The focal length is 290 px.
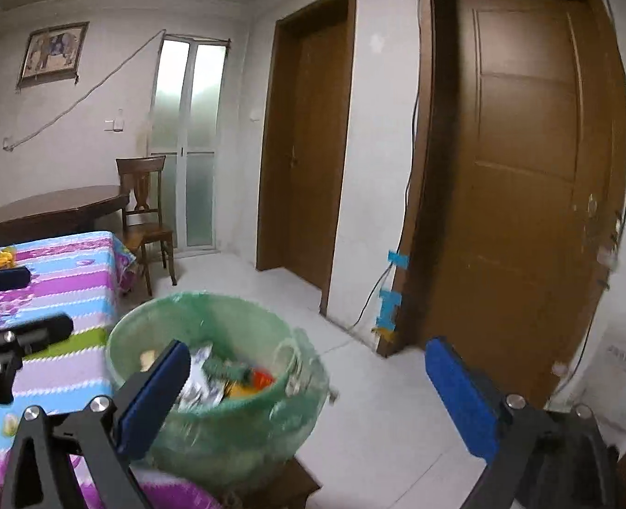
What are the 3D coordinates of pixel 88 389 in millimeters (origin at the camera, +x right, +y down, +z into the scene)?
(-226, 133, 194)

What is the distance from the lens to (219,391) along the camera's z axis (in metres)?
0.331

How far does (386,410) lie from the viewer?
1036 mm

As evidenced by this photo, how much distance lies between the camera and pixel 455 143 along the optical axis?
1160 mm

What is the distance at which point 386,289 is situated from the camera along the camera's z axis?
1.334 m

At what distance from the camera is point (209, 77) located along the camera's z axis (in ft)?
7.112

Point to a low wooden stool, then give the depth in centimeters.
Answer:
(270,499), 29.6 centimeters

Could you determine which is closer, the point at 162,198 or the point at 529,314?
the point at 529,314

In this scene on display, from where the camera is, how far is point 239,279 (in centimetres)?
214.5

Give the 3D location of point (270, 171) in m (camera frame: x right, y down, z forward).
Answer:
(-0.329, -0.639, 2.124)

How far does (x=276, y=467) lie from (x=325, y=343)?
1228mm

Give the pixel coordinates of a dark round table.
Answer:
(52, 211)

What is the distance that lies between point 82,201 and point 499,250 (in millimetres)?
2047

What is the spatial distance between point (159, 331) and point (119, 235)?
180.3cm

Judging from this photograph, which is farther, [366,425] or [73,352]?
[366,425]

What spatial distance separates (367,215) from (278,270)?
1164mm

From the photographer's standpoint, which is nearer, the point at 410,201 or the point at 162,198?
the point at 410,201

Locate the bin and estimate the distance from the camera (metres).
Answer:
(223, 429), 0.219 metres

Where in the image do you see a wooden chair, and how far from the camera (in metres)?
(144, 216), 2.103 metres

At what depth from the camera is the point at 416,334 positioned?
146.2 cm

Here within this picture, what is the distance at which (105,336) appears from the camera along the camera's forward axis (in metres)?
0.280
